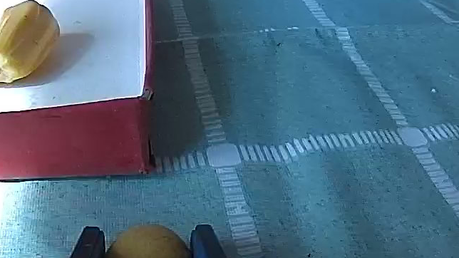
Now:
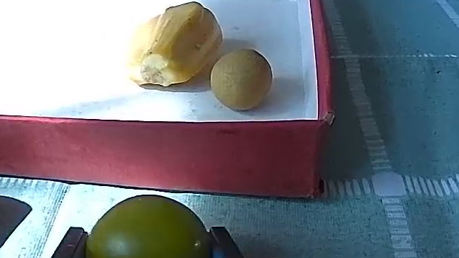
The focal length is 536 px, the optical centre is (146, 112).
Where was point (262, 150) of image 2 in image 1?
[87, 132]
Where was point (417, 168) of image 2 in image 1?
[253, 137]
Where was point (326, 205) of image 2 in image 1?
[161, 180]
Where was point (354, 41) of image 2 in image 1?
[195, 24]
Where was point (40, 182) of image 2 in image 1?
out of view
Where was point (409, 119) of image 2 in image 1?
[247, 91]
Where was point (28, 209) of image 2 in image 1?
out of view
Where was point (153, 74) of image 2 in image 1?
out of view
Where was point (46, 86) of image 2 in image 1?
out of view
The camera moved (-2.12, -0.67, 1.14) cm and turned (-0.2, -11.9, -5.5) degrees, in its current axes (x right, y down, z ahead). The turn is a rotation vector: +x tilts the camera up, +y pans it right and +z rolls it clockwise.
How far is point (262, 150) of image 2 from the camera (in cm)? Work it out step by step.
Match in image 1: (87, 132)
Lens distortion: small
With the camera's turn undone = (87, 132) rotated by (0.2, 11.9, 5.5) degrees = (197, 130)
Shift in x = 197 − 262 = -65 px
Pixels from centre = 197 − 146 = 51 px
Depth = (focal length × move right − pixels from centre × move ahead) / shift = (536 × (-2.12) − 51 × 1.14) / (-65) = (-1136.32 − 58.14) / (-65) = -1194.46 / (-65) = 18.4 cm
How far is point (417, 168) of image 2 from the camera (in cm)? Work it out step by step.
Match in image 1: (253, 137)
Lens distortion: too large to triangulate
Depth ≈ 19.8 cm
